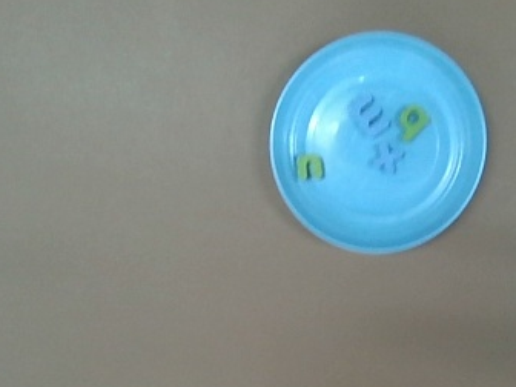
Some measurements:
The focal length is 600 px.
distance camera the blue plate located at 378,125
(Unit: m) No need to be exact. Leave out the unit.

0.56

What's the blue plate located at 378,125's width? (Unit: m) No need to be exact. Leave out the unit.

0.20

